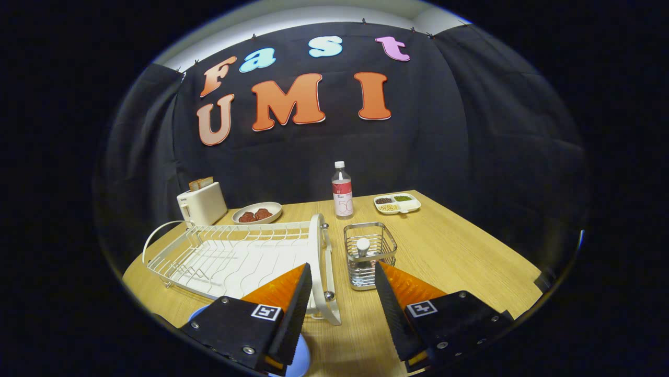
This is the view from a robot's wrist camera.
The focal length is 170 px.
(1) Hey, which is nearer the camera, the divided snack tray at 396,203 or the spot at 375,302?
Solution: the spot at 375,302
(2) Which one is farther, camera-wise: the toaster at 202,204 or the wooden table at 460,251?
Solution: the toaster
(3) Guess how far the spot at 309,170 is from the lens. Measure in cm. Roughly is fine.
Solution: 75 cm
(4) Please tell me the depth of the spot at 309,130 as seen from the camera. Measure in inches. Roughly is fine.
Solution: 27 in
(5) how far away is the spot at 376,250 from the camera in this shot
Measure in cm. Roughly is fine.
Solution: 30 cm
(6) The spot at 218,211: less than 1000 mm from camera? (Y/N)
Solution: Y
